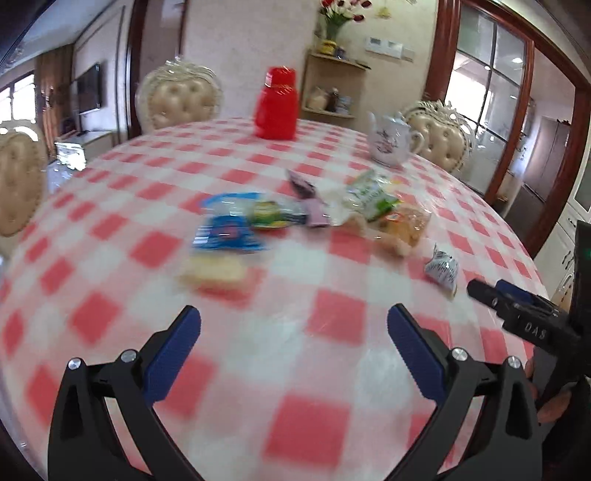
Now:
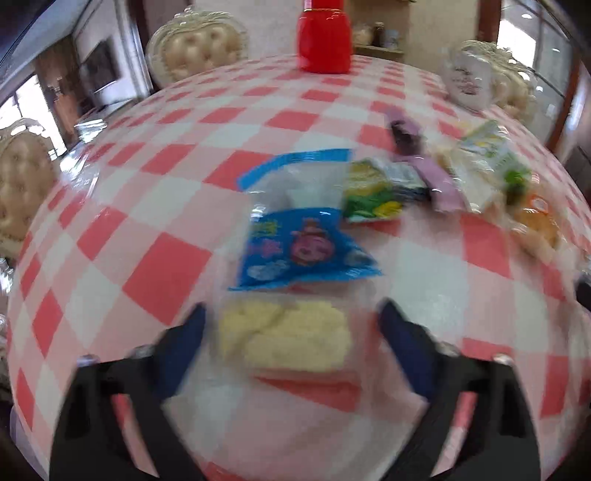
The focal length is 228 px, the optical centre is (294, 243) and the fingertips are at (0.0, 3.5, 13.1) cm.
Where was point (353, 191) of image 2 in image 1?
[258, 214]
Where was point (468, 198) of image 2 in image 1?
[332, 218]
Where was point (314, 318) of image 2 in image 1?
[226, 263]
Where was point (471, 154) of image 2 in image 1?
[350, 194]
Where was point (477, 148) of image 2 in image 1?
[356, 190]
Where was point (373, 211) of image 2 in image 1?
[269, 224]
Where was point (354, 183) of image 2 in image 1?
[260, 211]
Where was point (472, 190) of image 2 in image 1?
[337, 213]
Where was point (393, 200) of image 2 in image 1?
[283, 220]
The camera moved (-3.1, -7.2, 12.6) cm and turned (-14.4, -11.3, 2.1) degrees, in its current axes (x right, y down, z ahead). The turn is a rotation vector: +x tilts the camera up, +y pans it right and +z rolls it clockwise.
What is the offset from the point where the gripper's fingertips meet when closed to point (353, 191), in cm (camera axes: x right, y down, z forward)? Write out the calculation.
Match in image 1: (258, 214)
Lens distortion: small
With the camera's turn undone = (258, 214) rotated by (14.4, 11.3, -2.1) degrees = (300, 154)
Disparity in x = 300 - 353 = -53 px
Pixels from centre = 300 - 294 = 6 px
Depth = (focal length × move right - pixels from centre × move ahead) / disparity = (228 × (-3.1) - 6 × 12.6) / (-53) = (-706.8 - 75.6) / (-53) = -782.4 / (-53) = 14.8 cm
Right of the camera = (x - centre x) × depth / focal length = (353 - 294) × 14.8 / 228 = 3.8 cm
Down from the camera = (y - centre y) × depth / focal length = (191 - 243) × 14.8 / 228 = -3.4 cm
From the fingertips = (right, down, depth) - fingertips = (3.8, -3.4, 14.8) - (0.0, 3.5, 13.1) = (3.8, -6.9, 1.7) cm
Would the fingertips close on that exact spot? no
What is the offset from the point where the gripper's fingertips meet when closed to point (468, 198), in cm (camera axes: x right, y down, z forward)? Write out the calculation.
Match in image 1: (332, 218)
Lens distortion: too large to triangulate
Estimated depth ≈ 13.6 cm
Right of the camera ≈ 13.4 cm
Down from the camera ≈ -3.5 cm
From the fingertips = (right, down, depth) - fingertips = (13.4, -3.5, 13.6) - (0.0, 3.5, 13.1) = (13.4, -7.0, 0.5) cm
Would the fingertips close on that exact spot? no
